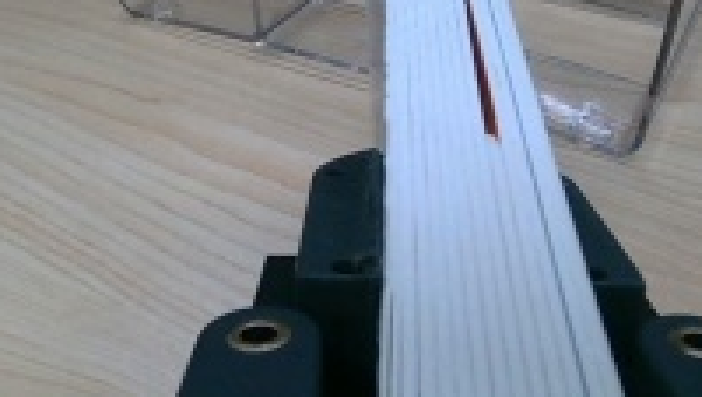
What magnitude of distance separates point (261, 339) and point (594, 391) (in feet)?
0.10

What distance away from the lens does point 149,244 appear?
0.807 feet

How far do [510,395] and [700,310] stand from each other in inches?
6.75

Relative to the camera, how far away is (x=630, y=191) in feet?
0.82

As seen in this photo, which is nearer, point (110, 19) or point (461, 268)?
point (461, 268)

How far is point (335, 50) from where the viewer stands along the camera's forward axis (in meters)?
0.32

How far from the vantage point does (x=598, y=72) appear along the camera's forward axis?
11.83 inches

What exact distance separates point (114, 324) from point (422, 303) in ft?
0.56

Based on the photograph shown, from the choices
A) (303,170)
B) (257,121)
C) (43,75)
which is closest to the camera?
(303,170)

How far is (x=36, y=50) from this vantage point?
341 millimetres

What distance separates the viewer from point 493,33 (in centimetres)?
11.0

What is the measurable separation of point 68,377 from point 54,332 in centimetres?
1.8

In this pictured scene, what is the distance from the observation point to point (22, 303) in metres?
0.23

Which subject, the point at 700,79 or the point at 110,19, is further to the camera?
the point at 110,19

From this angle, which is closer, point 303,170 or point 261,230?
point 261,230

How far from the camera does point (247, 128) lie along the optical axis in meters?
0.29

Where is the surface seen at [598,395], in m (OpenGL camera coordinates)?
(0.021, -0.017, -0.064)

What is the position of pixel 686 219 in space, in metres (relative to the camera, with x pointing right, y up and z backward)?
(0.107, -0.007, -0.240)

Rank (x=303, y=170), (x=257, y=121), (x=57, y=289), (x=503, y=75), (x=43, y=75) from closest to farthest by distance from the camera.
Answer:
(x=503, y=75) < (x=57, y=289) < (x=303, y=170) < (x=257, y=121) < (x=43, y=75)

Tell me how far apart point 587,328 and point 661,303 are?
16.2cm

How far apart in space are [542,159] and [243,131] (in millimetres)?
212

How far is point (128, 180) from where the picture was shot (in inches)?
10.62

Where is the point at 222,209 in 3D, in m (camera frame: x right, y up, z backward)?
(-0.042, -0.004, -0.256)
